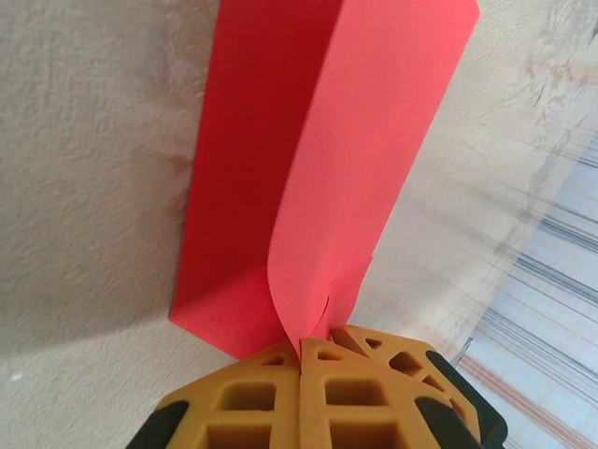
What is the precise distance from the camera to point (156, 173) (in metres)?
0.074

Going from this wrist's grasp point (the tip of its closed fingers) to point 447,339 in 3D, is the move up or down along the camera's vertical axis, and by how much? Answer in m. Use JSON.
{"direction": "down", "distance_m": 0.114}

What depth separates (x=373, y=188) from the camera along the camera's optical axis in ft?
0.421

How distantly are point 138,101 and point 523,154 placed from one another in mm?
297

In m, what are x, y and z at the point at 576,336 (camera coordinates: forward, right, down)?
(0.566, 0.441, 0.179)

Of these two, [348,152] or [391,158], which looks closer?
[348,152]

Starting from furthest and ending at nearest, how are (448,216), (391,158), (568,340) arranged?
(568,340) > (448,216) > (391,158)

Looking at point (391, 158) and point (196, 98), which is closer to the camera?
point (196, 98)

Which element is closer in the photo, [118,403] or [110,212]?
[110,212]

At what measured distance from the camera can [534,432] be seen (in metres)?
0.624

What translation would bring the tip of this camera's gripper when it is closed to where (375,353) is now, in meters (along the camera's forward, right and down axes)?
(0.044, 0.030, 0.015)

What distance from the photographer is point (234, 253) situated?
0.088 metres

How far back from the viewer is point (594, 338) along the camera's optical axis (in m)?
0.551

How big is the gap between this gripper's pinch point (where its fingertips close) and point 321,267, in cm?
3.4

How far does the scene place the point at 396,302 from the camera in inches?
9.12

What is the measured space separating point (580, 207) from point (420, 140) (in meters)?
0.553

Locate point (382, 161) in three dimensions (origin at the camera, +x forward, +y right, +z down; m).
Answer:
(0.125, 0.030, -0.021)

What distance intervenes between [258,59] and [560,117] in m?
0.332

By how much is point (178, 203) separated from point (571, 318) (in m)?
0.689

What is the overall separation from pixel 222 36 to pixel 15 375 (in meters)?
0.080

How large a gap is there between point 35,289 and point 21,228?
0.044 ft

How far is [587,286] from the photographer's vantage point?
1.802 feet

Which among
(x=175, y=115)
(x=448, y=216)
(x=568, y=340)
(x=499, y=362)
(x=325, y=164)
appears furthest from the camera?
(x=499, y=362)

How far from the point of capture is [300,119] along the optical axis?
0.253ft

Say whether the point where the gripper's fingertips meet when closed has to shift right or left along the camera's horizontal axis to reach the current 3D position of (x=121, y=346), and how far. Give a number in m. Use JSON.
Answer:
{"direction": "left", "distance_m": 0.044}

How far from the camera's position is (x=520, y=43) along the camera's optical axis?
0.171 meters

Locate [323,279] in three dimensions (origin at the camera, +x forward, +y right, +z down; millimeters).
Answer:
(126, 10, 20)
